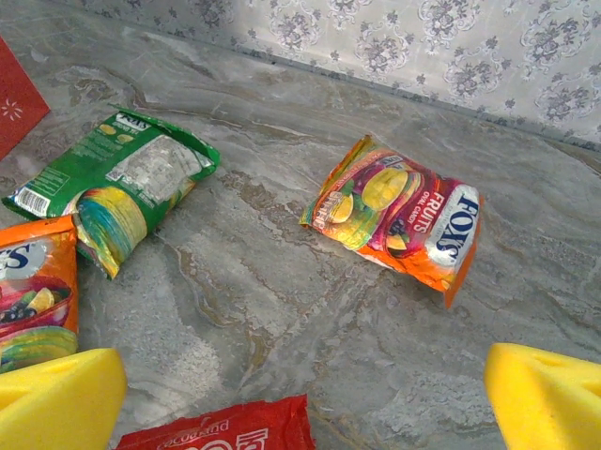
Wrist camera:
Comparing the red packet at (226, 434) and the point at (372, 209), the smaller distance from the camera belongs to the red packet at (226, 434).
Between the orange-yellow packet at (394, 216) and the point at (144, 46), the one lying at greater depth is the point at (144, 46).
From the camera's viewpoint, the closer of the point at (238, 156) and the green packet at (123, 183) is the green packet at (123, 183).
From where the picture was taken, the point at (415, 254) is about 12 inches away.
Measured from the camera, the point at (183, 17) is 20 inches away.
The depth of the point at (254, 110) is 17 inches.
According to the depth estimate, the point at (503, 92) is 18 inches from the camera.
